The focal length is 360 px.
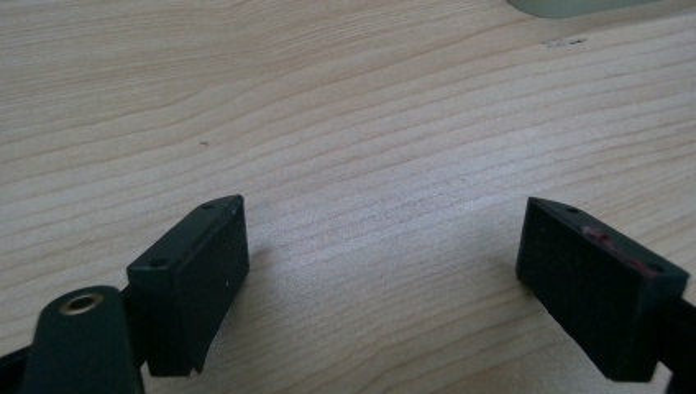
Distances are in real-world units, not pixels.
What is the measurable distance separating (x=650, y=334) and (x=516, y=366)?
0.04 m

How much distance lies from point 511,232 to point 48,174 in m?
0.15

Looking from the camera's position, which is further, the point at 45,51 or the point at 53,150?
the point at 45,51

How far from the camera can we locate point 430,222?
11.0 cm

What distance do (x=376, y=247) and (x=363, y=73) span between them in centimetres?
7.2

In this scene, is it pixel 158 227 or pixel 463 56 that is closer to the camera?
pixel 158 227

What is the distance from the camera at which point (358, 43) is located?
14.8 centimetres

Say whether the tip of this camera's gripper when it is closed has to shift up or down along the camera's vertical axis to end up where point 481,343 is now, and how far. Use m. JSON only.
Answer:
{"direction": "down", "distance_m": 0.031}

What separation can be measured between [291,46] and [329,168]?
0.205 ft

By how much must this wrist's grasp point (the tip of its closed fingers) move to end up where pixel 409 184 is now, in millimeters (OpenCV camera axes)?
(10, -12, 3)

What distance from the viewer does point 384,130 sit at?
127 millimetres

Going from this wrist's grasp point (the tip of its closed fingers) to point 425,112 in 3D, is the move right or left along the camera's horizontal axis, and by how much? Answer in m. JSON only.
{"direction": "right", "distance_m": 0.019}

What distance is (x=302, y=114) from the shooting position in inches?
5.12

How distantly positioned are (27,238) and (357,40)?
0.14 meters

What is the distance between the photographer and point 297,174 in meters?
0.12

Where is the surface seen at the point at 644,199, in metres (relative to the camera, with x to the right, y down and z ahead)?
(0.095, 0.001, 0.114)

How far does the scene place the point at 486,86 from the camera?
137 millimetres

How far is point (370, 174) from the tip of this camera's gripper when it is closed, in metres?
0.02

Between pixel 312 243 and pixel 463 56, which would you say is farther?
pixel 463 56

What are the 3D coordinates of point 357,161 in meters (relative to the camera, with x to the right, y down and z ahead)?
(0.003, -0.012, 0.120)

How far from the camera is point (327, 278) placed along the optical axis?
101mm

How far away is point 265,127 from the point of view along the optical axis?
0.13 meters

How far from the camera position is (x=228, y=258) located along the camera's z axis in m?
0.08

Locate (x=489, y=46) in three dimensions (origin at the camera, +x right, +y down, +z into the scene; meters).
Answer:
(0.059, -0.063, 0.148)

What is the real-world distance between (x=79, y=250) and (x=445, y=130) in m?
0.12
